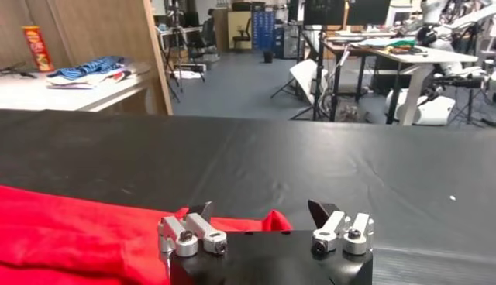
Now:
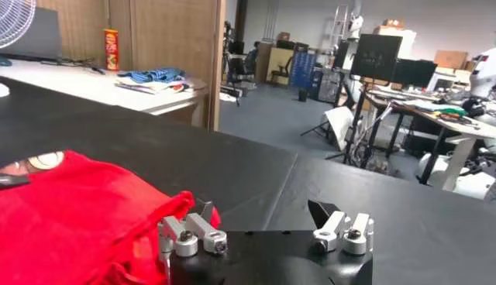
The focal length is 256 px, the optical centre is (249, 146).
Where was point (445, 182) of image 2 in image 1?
[405, 114]
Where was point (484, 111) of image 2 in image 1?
[437, 37]
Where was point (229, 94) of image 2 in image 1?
[192, 70]
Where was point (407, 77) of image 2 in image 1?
[362, 16]
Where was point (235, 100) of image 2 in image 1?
[200, 75]
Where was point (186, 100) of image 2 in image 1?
[131, 87]
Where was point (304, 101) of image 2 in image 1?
[270, 62]
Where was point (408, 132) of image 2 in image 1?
[373, 72]
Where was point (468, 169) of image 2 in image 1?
[426, 97]
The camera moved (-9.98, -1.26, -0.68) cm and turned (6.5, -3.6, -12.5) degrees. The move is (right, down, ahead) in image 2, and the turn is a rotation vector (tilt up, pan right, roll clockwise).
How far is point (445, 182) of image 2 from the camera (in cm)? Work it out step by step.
Match in image 1: (405, 114)
Lens distortion: small
Without the rotation = (405, 114) rotated by (-6.5, 3.6, 12.5) degrees = (428, 180)
Disparity in x = 428 - 445 = -17 px
Pixels from centre = 428 - 249 = 179 px
Depth = (focal length * move right - pixels from centre * move ahead) / disparity = (256 * (-9.98) - 179 * (-0.68)) / (-17) = (-2554.88 - (-121.72)) / (-17) = -2433.16 / (-17) = 143.1 cm
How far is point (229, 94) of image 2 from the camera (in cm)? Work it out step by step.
Match in image 1: (192, 70)
Lens distortion: small
Without the rotation = (192, 70) rotated by (-6.5, 3.6, 12.5) degrees = (224, 93)
Disparity in x = 224 - 229 = -5 px, too small to triangulate
Depth by eye ~ 513.9 cm
